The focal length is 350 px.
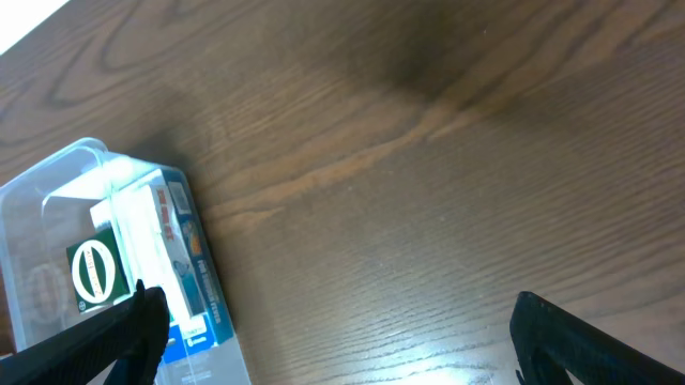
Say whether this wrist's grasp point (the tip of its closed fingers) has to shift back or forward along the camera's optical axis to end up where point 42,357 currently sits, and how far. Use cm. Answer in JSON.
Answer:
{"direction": "back", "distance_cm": 3.2}

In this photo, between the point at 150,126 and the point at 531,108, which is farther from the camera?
the point at 150,126

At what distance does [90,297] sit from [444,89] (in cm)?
35.5

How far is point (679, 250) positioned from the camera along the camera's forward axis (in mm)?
227

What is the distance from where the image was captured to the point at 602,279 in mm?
239

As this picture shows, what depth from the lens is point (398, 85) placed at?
289 mm

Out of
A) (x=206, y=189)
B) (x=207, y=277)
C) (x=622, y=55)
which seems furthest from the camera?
(x=206, y=189)

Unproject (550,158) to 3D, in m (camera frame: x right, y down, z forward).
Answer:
(0.155, -0.024, 0.252)

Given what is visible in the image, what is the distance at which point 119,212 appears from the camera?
283mm

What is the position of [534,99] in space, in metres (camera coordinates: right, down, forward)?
(0.146, -0.068, 0.257)

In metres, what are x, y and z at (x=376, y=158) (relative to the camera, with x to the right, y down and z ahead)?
(0.031, -0.027, 0.292)

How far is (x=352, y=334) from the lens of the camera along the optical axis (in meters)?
0.291

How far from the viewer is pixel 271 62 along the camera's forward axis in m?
0.327

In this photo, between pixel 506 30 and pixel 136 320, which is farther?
pixel 506 30

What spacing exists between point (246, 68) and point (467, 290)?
0.914 ft

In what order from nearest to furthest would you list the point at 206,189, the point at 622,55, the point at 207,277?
1. the point at 622,55
2. the point at 207,277
3. the point at 206,189

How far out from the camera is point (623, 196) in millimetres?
237

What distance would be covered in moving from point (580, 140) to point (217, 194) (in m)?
0.308

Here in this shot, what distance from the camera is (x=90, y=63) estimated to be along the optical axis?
1.311ft

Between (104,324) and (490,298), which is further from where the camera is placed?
(490,298)

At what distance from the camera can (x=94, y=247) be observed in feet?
1.012

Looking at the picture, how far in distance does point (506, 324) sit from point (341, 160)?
0.181 meters

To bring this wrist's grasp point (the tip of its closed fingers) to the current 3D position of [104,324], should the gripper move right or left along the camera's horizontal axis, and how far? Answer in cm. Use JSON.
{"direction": "left", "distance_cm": 5.0}

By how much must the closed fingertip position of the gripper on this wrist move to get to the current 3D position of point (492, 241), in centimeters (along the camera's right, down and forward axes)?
(11.6, 0.3, 16.7)

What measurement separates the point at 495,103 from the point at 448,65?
1.86 inches

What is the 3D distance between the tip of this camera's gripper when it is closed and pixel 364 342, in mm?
215

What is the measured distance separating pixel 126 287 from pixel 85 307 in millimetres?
49
